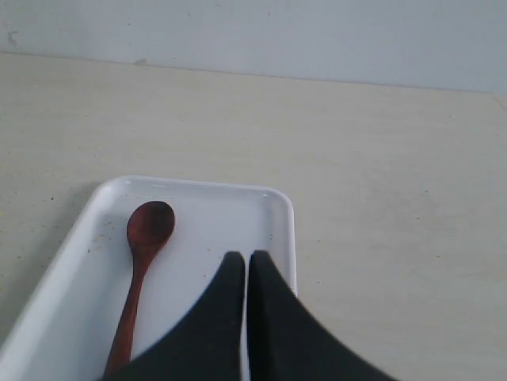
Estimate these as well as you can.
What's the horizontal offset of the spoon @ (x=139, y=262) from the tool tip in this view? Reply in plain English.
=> It's 9.2 cm left.
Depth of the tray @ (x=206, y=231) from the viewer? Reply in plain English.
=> The camera is 37.9 cm from the tray @ (x=206, y=231).
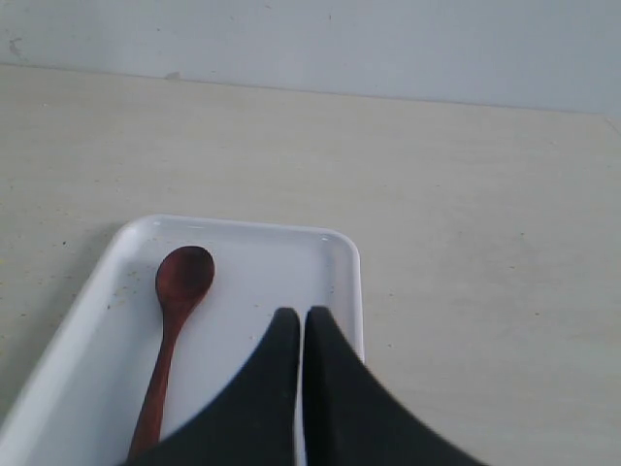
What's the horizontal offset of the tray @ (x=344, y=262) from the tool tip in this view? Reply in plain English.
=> It's 3.4 cm right.
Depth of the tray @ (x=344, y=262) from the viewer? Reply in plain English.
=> The camera is 40.6 cm from the tray @ (x=344, y=262).
